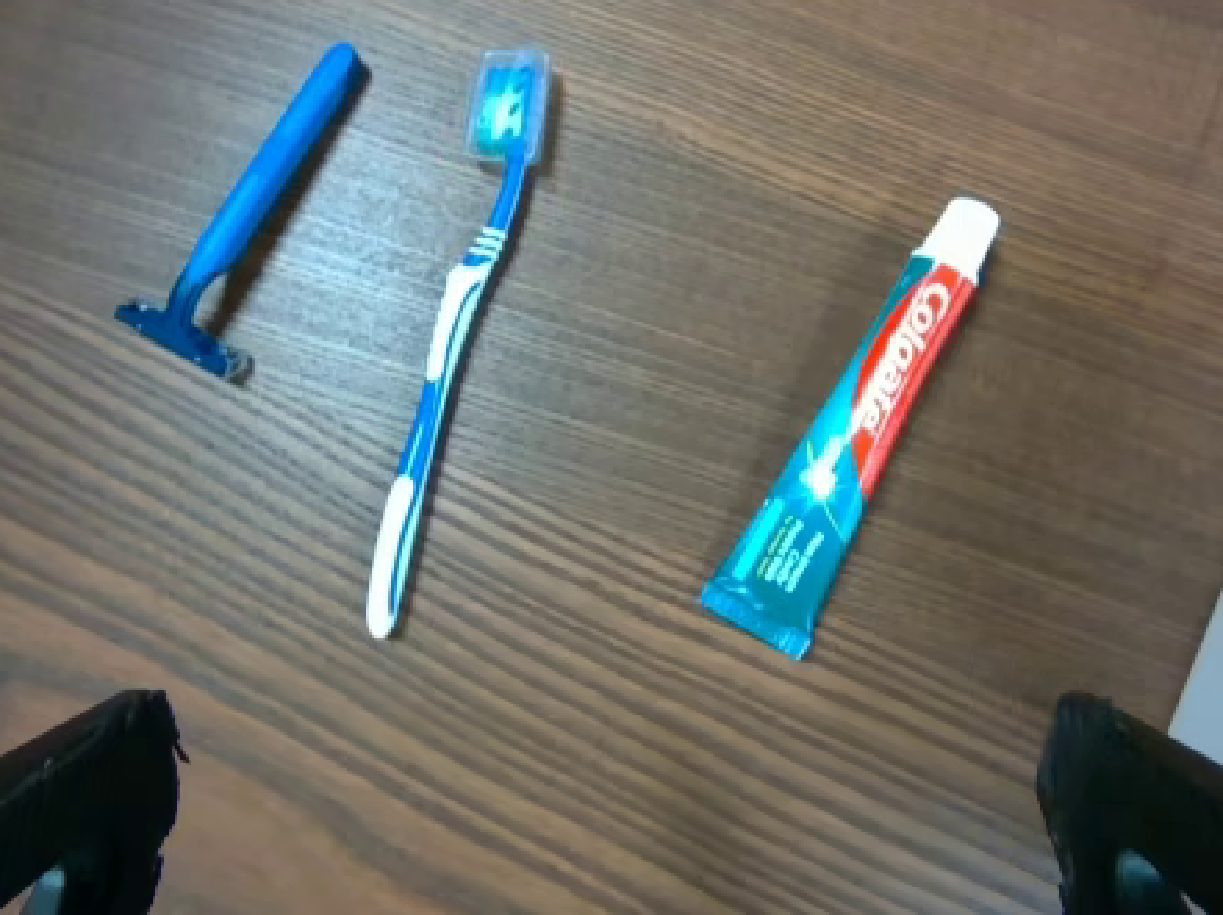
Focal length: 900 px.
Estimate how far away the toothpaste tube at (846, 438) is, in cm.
26.7
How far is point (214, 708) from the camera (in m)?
0.28
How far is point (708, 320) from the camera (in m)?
0.28
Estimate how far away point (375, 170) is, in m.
0.29
